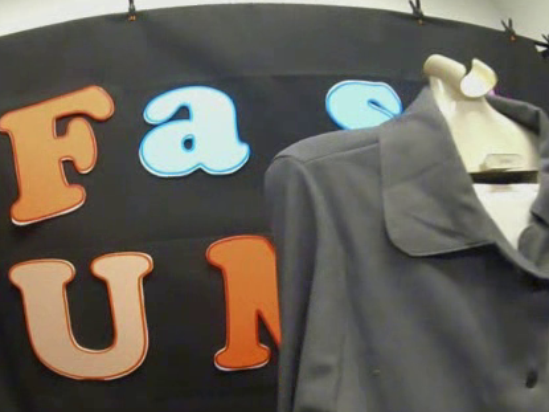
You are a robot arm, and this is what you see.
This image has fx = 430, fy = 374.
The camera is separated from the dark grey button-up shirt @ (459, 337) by 29.3 cm.
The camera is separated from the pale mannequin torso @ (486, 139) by 36.7 cm.
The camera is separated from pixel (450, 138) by 33.9 cm.
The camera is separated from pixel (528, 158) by 36.6 cm.
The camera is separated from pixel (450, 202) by 31.6 cm.
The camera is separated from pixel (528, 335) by 29.8 cm.
